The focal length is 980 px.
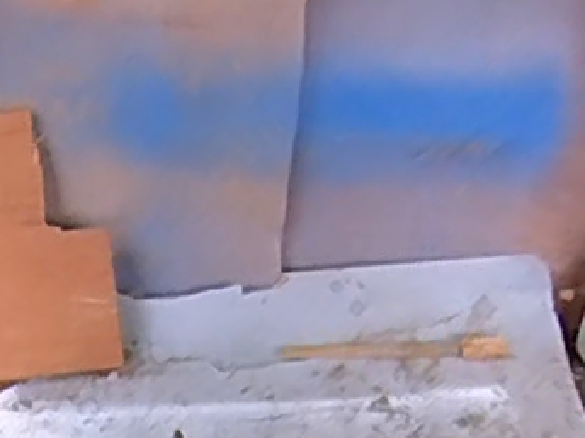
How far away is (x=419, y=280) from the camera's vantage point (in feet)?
3.711

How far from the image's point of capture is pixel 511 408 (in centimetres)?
106.6

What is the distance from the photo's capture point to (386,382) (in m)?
1.073

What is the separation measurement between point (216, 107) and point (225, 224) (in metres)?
0.131

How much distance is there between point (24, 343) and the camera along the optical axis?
1.037 metres

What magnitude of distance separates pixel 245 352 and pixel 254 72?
1.016ft

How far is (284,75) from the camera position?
3.572 ft

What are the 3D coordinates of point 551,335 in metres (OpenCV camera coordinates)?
(0.298, 0.136, 1.146)

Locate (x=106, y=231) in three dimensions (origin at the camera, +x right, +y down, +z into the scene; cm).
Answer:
(-20.8, 1.4, 108.1)

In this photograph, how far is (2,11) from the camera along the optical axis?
107.3cm

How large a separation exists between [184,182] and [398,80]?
0.868 feet

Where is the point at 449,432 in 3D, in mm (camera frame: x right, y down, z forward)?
(168, 228, 1040)

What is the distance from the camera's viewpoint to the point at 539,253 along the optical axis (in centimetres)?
117.7

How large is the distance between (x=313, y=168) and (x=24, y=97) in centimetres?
33.3

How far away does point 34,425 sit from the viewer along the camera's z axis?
39.21 inches

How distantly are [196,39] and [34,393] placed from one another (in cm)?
42.2

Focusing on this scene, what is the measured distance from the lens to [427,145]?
3.746ft

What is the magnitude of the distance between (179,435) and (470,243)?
407mm
